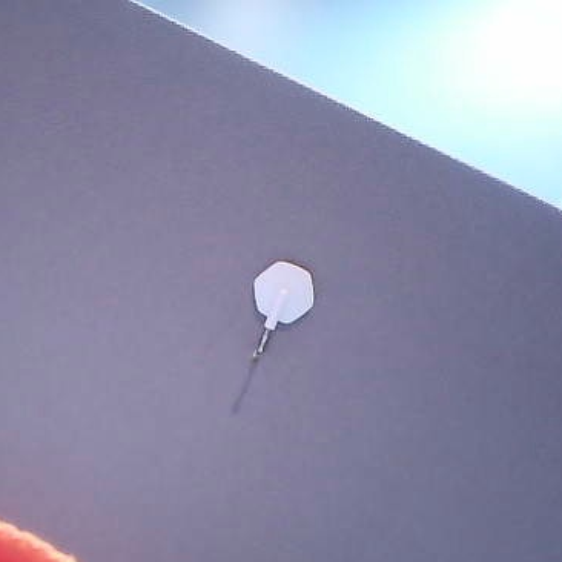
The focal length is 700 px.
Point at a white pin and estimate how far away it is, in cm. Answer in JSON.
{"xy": [283, 292], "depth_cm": 35.6}
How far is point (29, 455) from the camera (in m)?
0.418
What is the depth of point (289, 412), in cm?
37.4
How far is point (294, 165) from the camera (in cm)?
33.7
